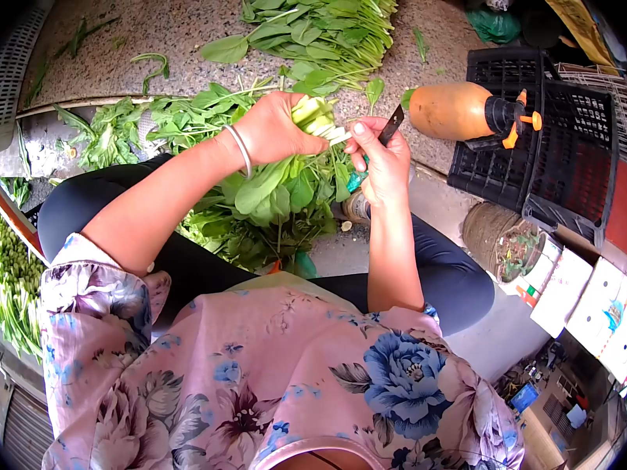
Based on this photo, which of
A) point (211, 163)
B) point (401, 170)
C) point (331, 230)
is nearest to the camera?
point (211, 163)

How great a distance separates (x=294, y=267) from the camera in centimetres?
55.1

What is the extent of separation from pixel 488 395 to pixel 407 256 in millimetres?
207

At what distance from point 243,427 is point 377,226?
272mm

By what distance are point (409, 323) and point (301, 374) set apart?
0.605 ft

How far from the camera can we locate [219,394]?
121 mm

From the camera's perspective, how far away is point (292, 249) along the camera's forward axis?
1.718ft

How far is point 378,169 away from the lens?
262mm

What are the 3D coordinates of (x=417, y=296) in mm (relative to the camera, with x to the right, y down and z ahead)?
(150, 87, 317)

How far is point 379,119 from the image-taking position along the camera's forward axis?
0.262 meters

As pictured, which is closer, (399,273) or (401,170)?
(401,170)

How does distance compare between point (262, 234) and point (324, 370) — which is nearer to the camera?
point (324, 370)

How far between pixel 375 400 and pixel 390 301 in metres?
0.179

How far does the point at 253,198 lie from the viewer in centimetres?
30.9

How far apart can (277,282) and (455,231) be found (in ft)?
2.777

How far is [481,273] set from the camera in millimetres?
377

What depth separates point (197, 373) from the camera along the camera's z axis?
5.13 inches

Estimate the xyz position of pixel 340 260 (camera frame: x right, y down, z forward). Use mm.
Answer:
(100, 96, 888)

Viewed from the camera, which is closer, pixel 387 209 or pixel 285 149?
pixel 285 149

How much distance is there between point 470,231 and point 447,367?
84.8cm

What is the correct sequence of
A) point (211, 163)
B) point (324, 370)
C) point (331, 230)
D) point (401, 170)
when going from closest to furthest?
point (324, 370) < point (211, 163) < point (401, 170) < point (331, 230)

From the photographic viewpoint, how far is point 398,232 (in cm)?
29.4

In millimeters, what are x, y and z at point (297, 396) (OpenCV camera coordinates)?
(-10, 99, 124)
